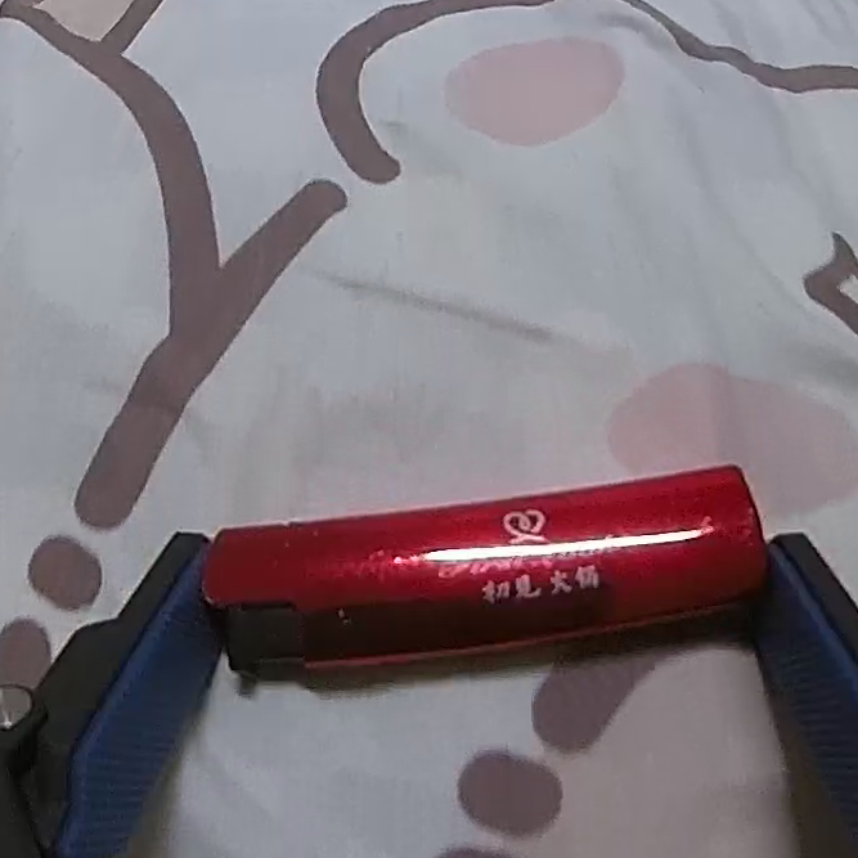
Can you estimate how wide the red lighter actually is? About 0.8 inches, judging by the image.
The patterned sheet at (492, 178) from the red lighter at (492, 583), distance? Close to 3.7 inches.
Is it the red lighter or the patterned sheet that's closer to the camera? The red lighter sits closer.
